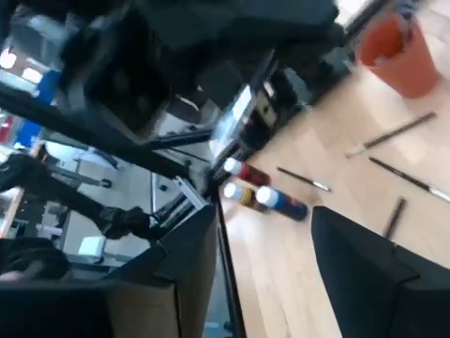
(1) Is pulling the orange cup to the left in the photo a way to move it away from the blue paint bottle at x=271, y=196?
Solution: no
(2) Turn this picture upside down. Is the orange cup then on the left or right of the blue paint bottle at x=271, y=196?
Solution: left
